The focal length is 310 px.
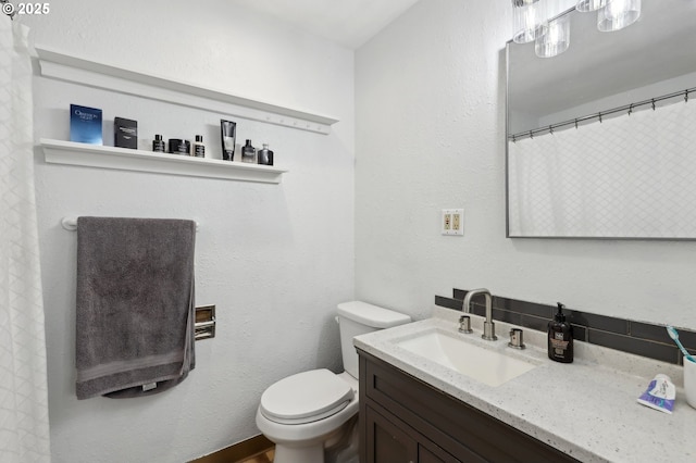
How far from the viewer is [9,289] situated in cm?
105

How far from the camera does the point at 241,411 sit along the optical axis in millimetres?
1715

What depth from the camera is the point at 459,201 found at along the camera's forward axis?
146 cm

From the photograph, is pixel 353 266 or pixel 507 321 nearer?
pixel 507 321

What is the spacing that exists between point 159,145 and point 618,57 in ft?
5.81

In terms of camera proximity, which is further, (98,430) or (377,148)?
(377,148)

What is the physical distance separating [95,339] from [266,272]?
795mm

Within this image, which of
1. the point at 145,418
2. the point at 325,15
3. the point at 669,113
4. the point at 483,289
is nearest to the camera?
the point at 669,113

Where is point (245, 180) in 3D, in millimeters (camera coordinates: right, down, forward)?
(-563, -277, 1718)

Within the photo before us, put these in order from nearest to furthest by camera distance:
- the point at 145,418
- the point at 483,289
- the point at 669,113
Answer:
the point at 669,113, the point at 483,289, the point at 145,418

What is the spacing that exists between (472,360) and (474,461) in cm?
43

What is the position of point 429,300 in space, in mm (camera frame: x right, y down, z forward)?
(413, 352, 1596)

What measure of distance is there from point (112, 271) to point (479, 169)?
165 centimetres

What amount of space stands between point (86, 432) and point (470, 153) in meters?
2.07

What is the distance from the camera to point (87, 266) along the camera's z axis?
4.24ft

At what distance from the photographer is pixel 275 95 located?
71.7 inches

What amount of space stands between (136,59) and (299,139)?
86cm

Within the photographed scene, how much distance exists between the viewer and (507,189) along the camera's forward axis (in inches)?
49.9

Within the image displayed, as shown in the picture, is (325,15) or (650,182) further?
(325,15)

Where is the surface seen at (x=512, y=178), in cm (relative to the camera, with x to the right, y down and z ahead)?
(66, -21, 125)

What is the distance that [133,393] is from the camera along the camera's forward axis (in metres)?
1.40

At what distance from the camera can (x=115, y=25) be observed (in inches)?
55.4

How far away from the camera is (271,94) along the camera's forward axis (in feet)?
5.93
